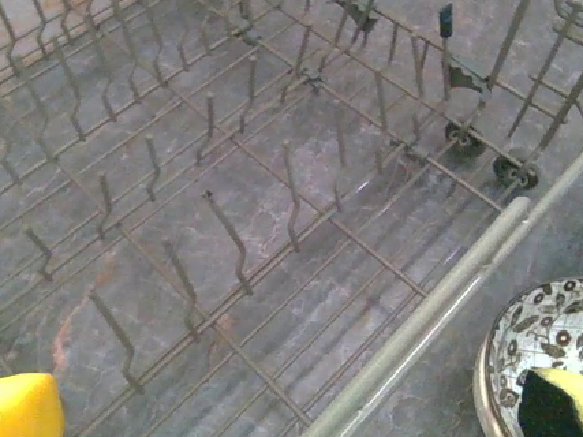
Q: the point at <281, 266> vs the point at <202, 101>, which is further away
A: My answer is the point at <202, 101>.
Q: Tell me how far into the scene the point at <144, 329> sits, measured from the camera. In inches, please.
A: Roughly 14.7 inches from the viewpoint.
Q: distance camera the point at <333, 365>
In inches, please.
A: Roughly 14.2 inches from the viewpoint.
Q: What's the range from the camera to the point at <238, 372>, in inches?
A: 14.1 inches.
Q: Camera-to-point at <129, 301> range, in inches?
A: Roughly 15.1 inches.
Q: depth of the point at <186, 327>
In inches, please.
A: 14.6 inches from the camera.
